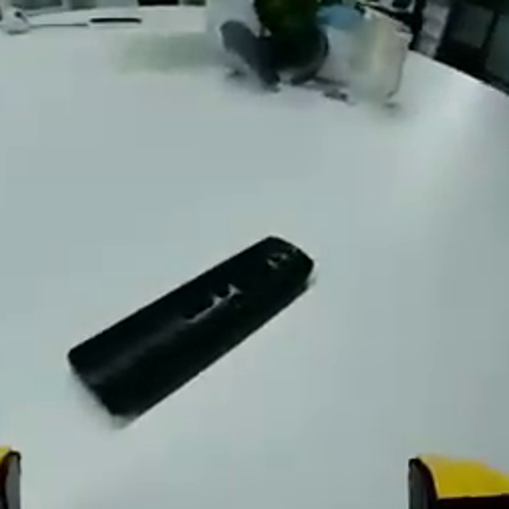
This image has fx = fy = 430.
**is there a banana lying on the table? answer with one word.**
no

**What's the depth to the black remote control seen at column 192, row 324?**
About 20.8 cm.

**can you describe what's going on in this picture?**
a dark, elongated object that looks like a remote control lies at an angle on a smooth white table. there's a blurry cluster of things, including something green, near the far edge. yellow and black gripper tips show in the bottom corners.

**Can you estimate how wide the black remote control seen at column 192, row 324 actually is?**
About 4.4 cm.

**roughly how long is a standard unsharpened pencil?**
about 19 cm

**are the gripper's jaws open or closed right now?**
open, spread wide apart

